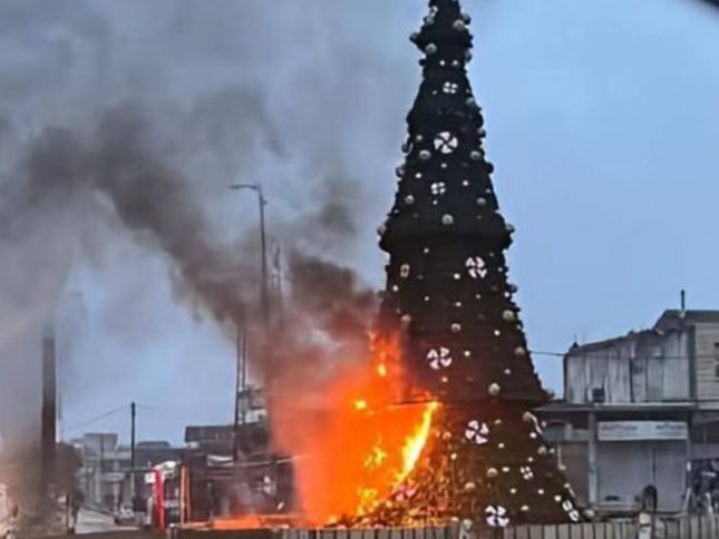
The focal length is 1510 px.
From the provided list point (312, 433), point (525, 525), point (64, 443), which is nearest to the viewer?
point (525, 525)

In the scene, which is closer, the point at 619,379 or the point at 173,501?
the point at 173,501

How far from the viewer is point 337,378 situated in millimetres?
22735

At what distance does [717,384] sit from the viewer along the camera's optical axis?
54221 millimetres

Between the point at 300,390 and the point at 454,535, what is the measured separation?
7.28 m

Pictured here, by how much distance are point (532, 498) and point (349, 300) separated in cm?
622

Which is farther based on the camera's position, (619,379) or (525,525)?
(619,379)

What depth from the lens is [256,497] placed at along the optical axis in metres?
29.7

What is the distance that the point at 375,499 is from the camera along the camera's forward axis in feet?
62.8

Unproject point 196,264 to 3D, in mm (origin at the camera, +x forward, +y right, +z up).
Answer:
(27206, -2906, 90)

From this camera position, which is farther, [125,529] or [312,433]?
[125,529]

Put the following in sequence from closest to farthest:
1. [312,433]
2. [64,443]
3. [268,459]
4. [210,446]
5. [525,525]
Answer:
[525,525] < [312,433] < [268,459] < [64,443] < [210,446]

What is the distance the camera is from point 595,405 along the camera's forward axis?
55.3 metres

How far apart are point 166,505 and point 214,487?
1.04 m

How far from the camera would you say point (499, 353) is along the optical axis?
63.6 ft

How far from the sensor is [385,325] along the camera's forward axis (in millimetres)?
20103

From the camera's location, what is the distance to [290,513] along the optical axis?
81.3ft

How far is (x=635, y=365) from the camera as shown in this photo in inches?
2275

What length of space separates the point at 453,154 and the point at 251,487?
12151 millimetres

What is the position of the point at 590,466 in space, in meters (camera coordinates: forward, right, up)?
(54.17, 8.31, -7.09)

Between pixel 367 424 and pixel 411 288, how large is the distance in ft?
6.48

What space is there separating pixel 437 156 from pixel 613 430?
1406 inches

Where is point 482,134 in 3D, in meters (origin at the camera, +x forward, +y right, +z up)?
(20.24, 1.65, 1.82)
